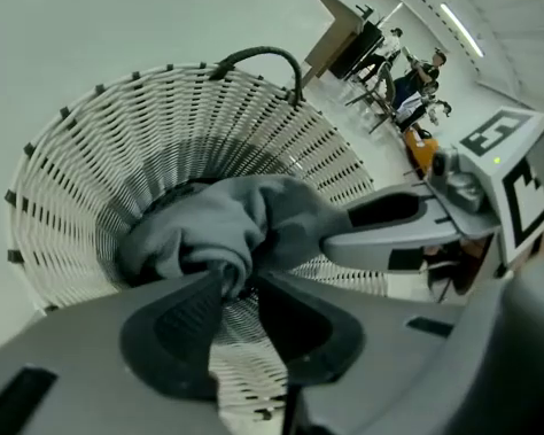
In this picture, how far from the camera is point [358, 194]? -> 31.1 centimeters.
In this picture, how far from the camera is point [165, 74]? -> 11.9 centimeters.
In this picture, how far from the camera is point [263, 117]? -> 27.0 centimeters.
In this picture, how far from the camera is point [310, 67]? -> 109.3 centimeters.
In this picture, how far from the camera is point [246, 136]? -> 30.7 centimeters.
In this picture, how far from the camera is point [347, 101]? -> 184.5 centimeters.
